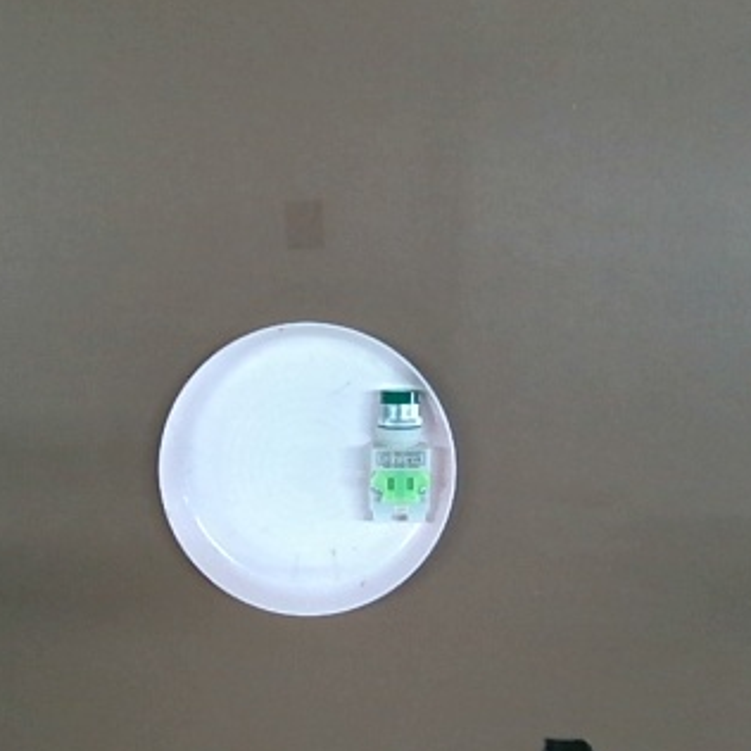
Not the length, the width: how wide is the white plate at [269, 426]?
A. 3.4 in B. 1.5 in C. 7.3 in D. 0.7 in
C
